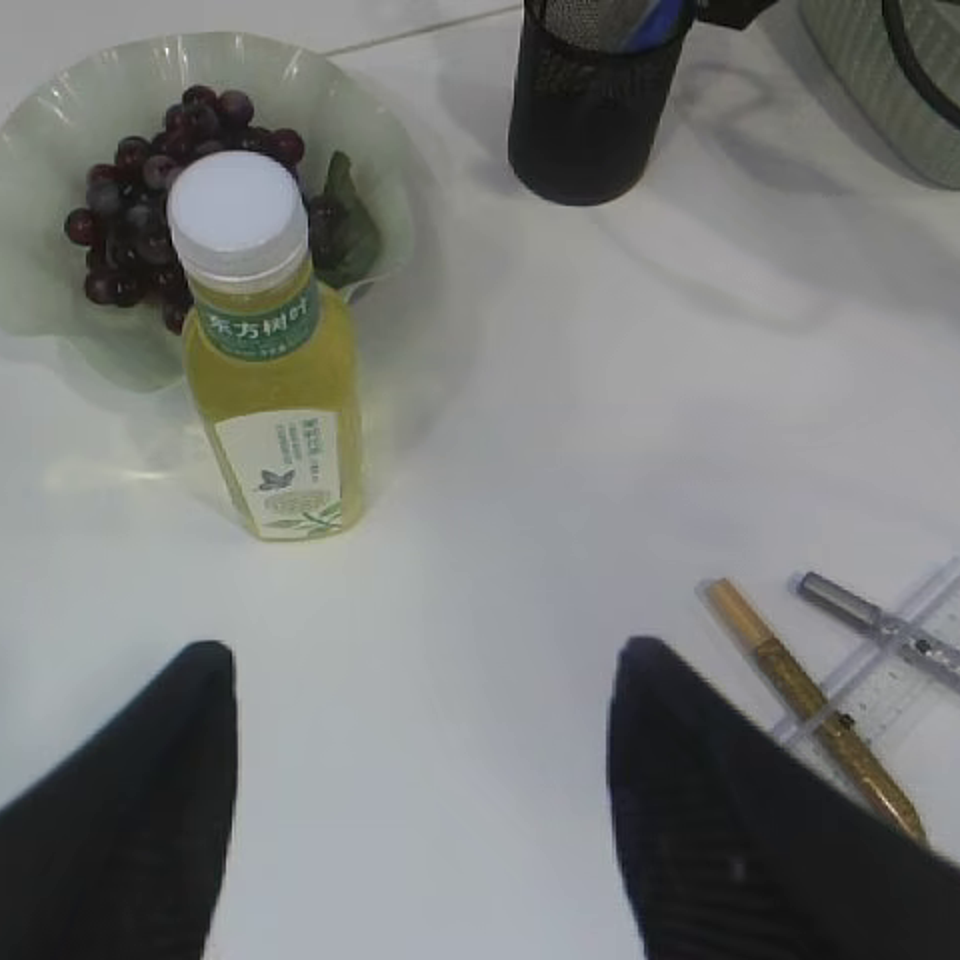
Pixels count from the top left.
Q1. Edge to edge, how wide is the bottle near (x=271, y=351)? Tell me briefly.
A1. For the bottle near (x=271, y=351), the width is 5.9 cm.

